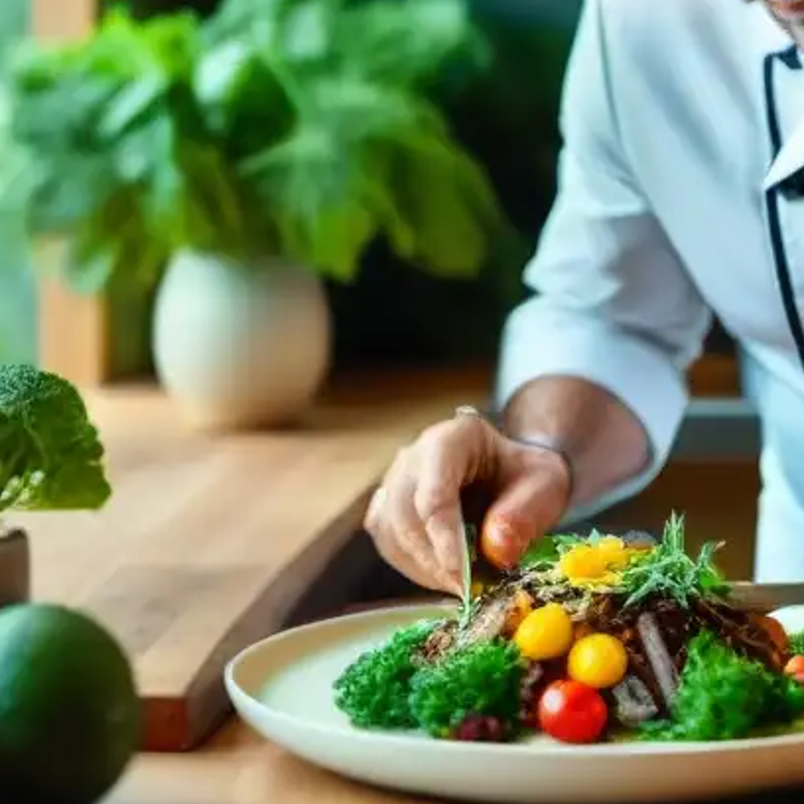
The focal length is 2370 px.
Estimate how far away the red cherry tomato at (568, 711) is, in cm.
121.3
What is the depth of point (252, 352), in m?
2.73
